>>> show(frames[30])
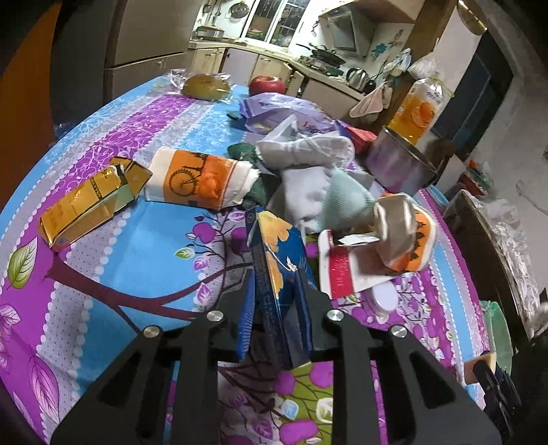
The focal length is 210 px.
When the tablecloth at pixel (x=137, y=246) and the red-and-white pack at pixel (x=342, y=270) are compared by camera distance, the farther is the red-and-white pack.
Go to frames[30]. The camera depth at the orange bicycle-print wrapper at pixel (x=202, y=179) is 153 millimeters.
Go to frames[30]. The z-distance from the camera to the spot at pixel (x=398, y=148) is 296 millimeters.
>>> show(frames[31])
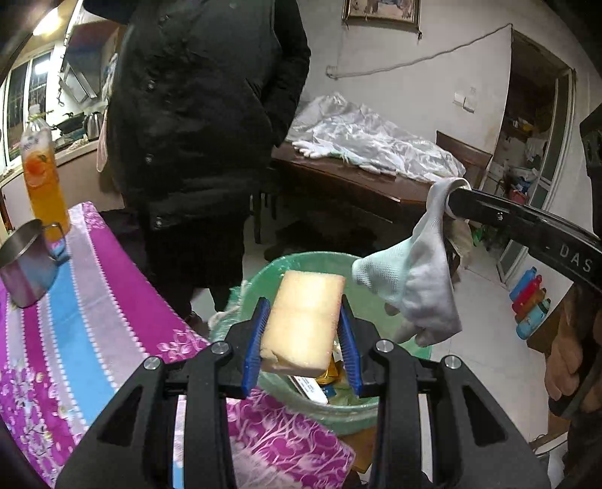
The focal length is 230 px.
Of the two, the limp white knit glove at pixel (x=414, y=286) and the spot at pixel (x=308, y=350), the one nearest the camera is the spot at pixel (x=308, y=350).
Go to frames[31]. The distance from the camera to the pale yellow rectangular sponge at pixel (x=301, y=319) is 100 millimeters.
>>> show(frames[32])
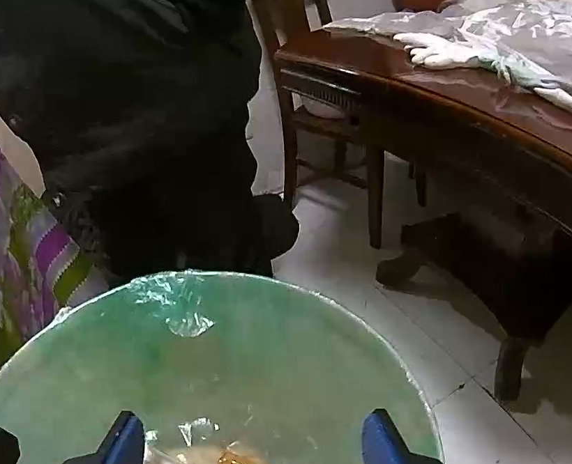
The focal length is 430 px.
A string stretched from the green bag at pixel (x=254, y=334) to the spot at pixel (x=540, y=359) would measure 1043 millimeters.
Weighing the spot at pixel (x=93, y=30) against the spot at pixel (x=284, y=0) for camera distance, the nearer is the spot at pixel (x=93, y=30).
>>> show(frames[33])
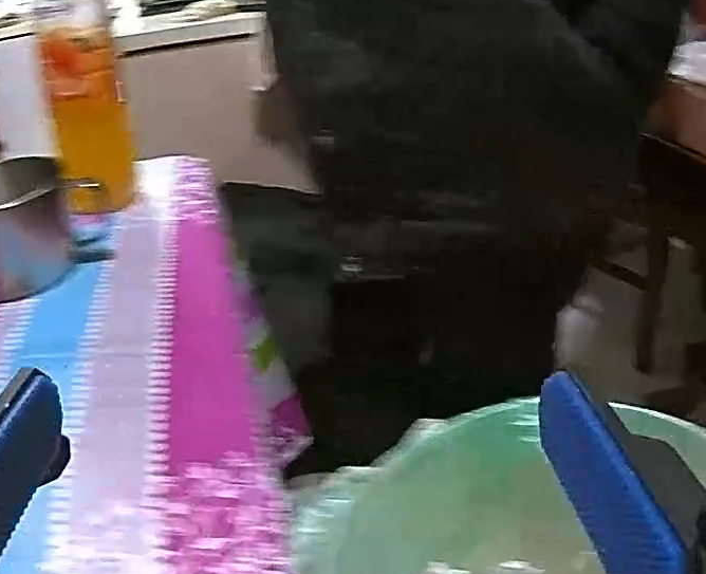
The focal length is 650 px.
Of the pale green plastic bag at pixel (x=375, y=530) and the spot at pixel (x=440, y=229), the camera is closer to the pale green plastic bag at pixel (x=375, y=530).
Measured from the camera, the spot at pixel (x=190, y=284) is 507 millimeters away.
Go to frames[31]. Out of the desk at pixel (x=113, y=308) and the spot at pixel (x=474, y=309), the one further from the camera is the spot at pixel (x=474, y=309).
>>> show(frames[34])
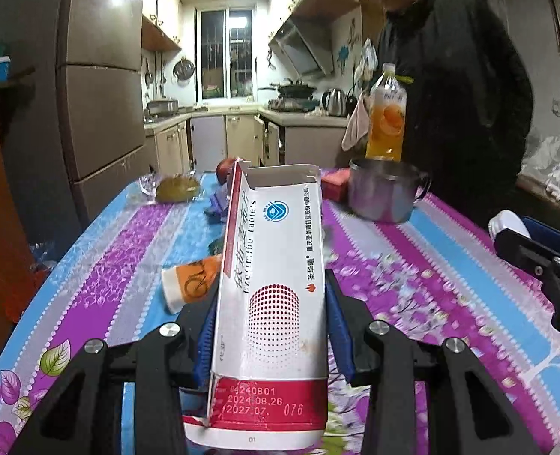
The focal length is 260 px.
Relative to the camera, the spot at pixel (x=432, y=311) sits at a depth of 252 millimeters.
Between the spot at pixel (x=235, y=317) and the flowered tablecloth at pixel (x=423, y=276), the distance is 296 millimeters.
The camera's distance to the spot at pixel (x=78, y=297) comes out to 249 millimeters.
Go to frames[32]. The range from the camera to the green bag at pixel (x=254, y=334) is 256 millimeters.
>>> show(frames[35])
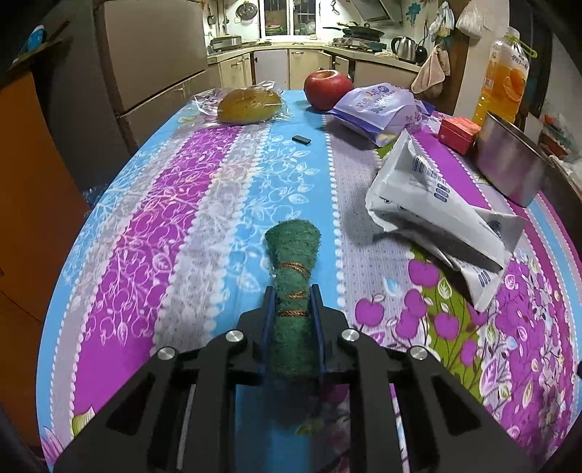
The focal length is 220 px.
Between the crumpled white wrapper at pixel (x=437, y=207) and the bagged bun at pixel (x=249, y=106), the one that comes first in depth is the crumpled white wrapper.
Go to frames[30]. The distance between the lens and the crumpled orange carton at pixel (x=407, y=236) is 135 millimeters.
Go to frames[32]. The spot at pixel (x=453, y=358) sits 1030 millimeters from the camera.
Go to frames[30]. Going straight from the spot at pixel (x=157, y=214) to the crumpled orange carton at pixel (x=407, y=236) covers 196 millimeters.
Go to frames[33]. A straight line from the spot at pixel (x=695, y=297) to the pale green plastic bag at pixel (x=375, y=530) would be 1655 millimeters long.
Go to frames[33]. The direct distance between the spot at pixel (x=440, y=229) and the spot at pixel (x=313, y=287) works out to 895 millimeters.
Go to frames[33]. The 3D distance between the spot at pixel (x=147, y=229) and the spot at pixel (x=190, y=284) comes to 134 millimeters.
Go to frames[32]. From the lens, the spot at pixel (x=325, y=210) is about 1669 millimeters away.
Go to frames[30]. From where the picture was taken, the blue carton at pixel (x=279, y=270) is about 113 millimeters away.
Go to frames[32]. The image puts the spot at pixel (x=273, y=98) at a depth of 1597 millimeters.
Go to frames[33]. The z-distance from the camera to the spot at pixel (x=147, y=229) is 609 millimeters.
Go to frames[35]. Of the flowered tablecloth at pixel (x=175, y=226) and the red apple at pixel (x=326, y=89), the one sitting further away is the red apple.
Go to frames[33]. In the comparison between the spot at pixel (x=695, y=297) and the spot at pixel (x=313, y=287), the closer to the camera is the spot at pixel (x=313, y=287).
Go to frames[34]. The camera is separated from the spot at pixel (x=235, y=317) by 101 millimeters.
